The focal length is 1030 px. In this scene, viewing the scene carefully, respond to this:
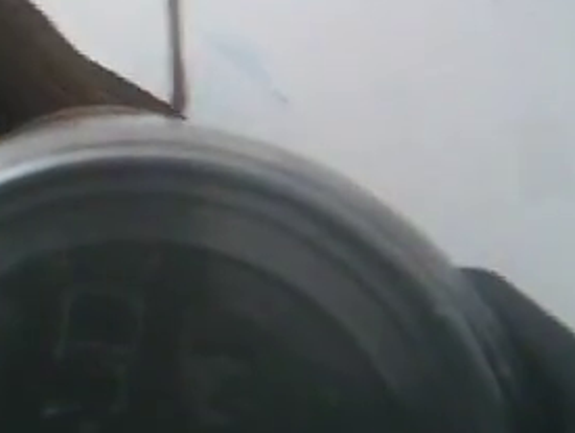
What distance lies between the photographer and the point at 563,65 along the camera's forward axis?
0.59 meters

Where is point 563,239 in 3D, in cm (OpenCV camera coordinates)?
(13.6, 0.9, 55.1)

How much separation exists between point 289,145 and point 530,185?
0.12 m

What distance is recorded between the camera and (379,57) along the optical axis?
0.57 meters

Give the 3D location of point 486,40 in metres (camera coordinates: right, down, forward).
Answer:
(0.110, -0.098, 0.590)

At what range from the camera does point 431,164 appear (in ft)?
1.81

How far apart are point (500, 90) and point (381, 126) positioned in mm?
72

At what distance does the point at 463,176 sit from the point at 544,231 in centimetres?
4.7

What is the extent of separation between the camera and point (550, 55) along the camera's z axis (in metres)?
0.59

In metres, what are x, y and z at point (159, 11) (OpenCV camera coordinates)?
(-0.069, -0.112, 0.557)

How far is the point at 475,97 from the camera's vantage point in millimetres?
573

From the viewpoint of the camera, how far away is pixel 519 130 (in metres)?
0.57

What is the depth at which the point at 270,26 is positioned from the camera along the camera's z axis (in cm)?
56.6

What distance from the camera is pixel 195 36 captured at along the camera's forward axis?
555mm

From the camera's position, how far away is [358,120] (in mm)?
555
